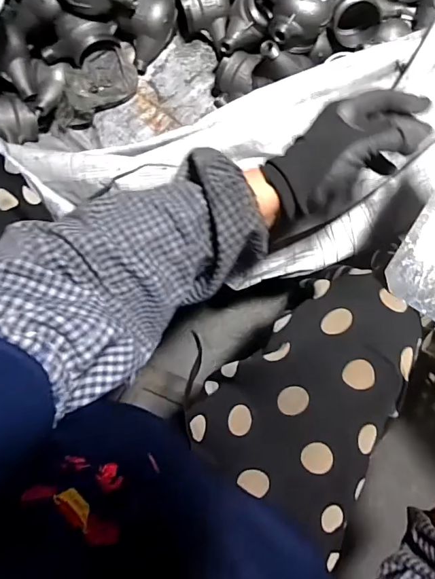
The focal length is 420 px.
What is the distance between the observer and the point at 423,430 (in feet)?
2.556

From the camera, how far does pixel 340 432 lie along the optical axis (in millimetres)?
363

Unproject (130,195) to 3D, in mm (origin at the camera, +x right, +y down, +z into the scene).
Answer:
(-63, -74, 319)

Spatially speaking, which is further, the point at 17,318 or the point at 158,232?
the point at 158,232

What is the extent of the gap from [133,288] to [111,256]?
3.1 centimetres

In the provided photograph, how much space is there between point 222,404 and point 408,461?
527mm

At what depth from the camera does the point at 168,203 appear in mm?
310

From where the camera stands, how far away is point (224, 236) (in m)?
0.296

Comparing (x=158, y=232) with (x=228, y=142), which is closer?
(x=158, y=232)

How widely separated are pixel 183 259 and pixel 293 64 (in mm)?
411

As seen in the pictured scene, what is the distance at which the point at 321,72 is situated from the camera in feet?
1.651

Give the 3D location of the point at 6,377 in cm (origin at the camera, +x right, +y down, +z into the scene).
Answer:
(-9.7, 3.7, 22.9)

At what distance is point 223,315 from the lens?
2.739ft

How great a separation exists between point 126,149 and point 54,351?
1.118 ft

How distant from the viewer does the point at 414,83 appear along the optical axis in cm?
43.3

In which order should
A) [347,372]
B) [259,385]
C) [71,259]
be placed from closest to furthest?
[71,259] → [347,372] → [259,385]

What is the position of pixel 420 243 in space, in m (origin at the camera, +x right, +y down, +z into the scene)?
(0.180, -0.041, 0.346)

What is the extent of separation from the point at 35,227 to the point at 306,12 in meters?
0.460

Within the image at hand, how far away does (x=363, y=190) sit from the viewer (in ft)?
1.604

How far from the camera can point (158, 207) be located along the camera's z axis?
1.020ft

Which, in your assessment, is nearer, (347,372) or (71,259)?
(71,259)

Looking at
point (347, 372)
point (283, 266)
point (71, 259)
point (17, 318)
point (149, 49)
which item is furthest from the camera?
point (149, 49)

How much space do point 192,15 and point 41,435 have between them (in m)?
0.652
